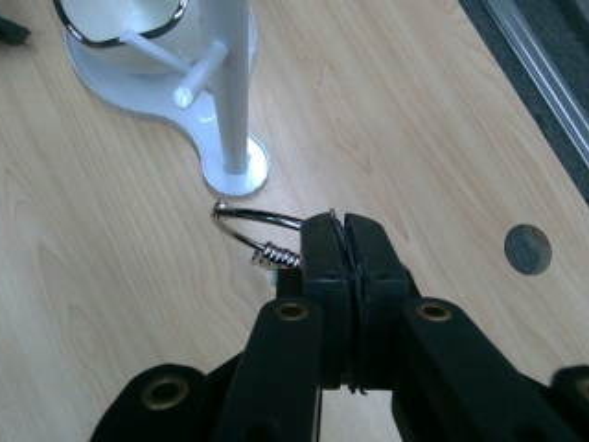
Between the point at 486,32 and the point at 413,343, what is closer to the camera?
the point at 413,343

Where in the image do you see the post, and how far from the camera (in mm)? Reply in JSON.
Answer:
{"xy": [227, 83], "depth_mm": 201}

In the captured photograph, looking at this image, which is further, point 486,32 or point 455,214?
point 486,32

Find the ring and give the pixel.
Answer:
[254, 227]

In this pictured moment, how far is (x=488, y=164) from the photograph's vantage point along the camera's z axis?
0.39 metres

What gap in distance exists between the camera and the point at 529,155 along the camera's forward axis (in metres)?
0.40

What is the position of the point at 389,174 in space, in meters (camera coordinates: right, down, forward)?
(0.090, -0.044, 0.375)

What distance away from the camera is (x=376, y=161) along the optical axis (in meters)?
0.38

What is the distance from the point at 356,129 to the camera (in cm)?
38.1

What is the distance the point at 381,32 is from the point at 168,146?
0.800 ft

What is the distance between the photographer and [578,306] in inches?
14.62

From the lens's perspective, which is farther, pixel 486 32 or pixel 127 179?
pixel 486 32

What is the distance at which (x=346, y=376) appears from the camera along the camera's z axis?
8.7 cm

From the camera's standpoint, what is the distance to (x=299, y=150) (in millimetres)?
370

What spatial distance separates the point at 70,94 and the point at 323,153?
230mm

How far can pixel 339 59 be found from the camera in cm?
39.4

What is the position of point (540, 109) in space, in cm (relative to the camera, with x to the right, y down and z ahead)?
(72.0, -32.6, 114.8)

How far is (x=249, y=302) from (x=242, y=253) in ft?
0.14

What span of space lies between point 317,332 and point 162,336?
0.936 feet
